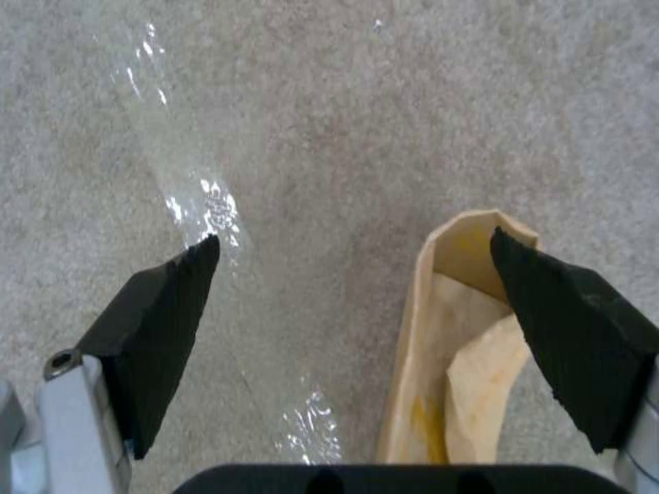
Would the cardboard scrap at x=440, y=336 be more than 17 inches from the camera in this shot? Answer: no
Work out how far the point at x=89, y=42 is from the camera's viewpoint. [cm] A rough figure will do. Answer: ~25 centimetres
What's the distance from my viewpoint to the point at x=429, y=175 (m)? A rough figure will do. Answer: ~0.28 metres
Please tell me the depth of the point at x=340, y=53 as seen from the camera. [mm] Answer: ~280 millimetres
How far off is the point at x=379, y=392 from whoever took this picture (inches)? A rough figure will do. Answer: ~10 inches
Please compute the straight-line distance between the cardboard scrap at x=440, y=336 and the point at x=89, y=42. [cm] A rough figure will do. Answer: ~31 centimetres
